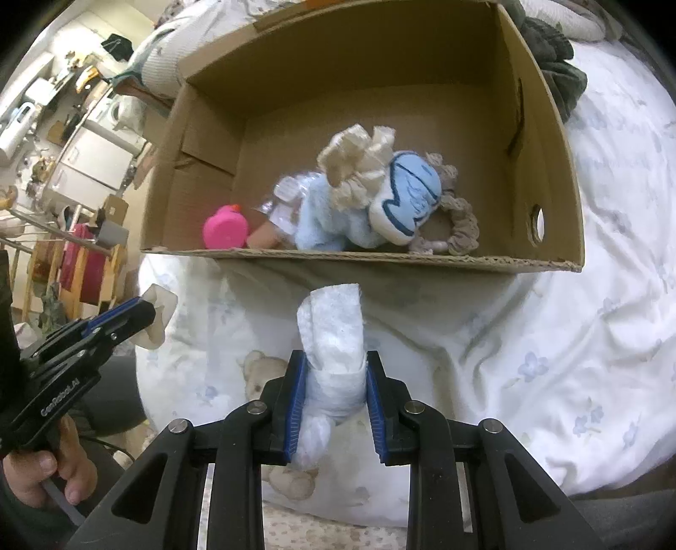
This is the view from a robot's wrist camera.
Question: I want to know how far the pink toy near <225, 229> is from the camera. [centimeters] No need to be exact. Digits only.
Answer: 22

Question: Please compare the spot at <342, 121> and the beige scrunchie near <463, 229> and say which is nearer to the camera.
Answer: beige scrunchie near <463, 229>

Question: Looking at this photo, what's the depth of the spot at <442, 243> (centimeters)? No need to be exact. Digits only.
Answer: 17

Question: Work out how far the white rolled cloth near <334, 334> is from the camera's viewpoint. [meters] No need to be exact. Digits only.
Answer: 0.11

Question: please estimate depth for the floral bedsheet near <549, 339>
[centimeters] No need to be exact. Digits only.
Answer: 13

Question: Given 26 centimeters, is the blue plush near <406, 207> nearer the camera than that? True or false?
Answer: True.

